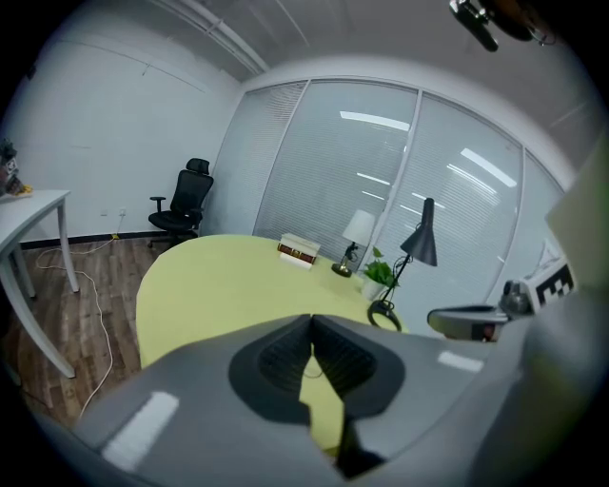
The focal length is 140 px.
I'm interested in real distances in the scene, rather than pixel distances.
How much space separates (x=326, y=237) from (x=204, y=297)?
935 mm

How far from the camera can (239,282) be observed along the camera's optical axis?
42.0cm

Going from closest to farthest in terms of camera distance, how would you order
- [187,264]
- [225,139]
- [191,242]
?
[187,264] → [191,242] → [225,139]

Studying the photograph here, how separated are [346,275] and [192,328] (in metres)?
0.744

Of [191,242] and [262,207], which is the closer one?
[191,242]

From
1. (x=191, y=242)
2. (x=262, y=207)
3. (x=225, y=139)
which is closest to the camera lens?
(x=191, y=242)

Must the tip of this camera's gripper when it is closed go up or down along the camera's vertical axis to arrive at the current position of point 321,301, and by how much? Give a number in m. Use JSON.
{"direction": "down", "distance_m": 0.159}

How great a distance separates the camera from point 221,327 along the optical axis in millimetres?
254

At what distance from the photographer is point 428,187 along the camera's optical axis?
31.34 inches

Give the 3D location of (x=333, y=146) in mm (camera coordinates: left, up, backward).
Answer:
(-213, 793, -1040)

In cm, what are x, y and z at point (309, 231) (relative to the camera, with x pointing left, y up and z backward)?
(-1.8, 8.9, -118.0)

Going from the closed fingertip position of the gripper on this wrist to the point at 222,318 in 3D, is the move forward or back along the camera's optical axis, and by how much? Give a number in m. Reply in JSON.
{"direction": "forward", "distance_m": 0.167}

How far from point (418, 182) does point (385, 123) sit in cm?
54.1

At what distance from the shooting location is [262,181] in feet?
4.414

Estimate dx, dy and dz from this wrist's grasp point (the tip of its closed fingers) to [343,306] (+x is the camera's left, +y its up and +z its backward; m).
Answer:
(-0.127, -0.187, -0.388)

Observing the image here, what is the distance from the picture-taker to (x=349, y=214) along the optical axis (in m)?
1.039

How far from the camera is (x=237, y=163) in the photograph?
1.499 meters

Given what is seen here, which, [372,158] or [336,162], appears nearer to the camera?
[372,158]

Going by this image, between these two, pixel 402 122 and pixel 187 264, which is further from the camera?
pixel 402 122

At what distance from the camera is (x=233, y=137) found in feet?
4.997

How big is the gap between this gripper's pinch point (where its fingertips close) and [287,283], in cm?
43.2

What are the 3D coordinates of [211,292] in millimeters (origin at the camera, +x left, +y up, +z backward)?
(259, -136, -334)

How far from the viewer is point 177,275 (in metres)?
0.324

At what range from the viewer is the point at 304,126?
3.700 feet

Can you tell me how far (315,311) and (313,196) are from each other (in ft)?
3.064

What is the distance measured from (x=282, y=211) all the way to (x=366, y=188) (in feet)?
2.425

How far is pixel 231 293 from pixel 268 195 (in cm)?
114.5
